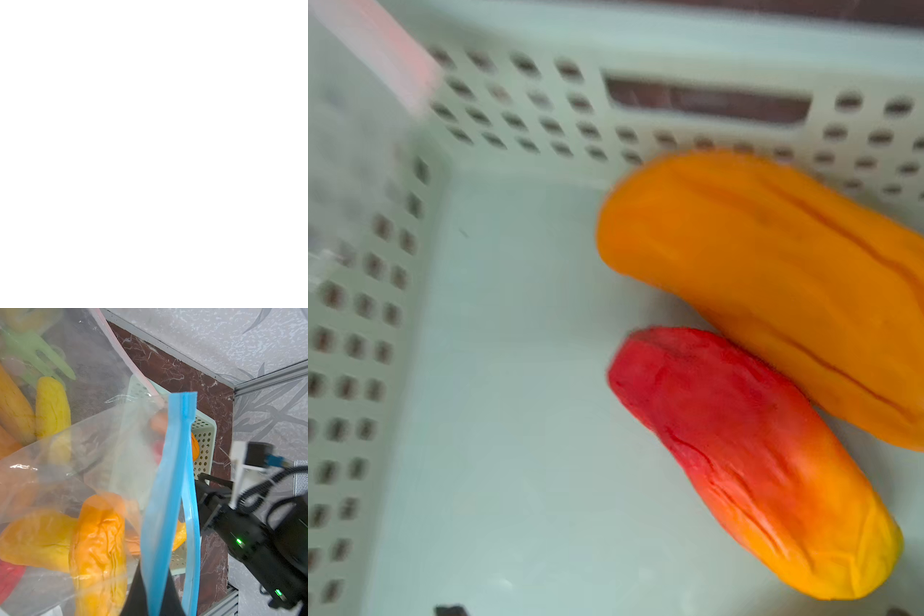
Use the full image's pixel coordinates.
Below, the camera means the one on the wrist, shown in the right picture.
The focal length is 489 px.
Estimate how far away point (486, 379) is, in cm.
21.1
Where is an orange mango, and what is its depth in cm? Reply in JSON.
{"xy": [811, 296], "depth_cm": 15.5}
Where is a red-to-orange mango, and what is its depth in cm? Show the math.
Pixel: (749, 461)
Edges: (653, 327), (870, 592)
Size in pixels = √((870 - 653)² + (592 - 327)²) = 343 px
Physical size ≈ 11.3 cm
Distance from the camera = focal length · physical size / size in pixels = 489 · 11.3 / 343 = 16.1 cm
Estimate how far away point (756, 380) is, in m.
0.17
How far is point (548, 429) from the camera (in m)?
0.21
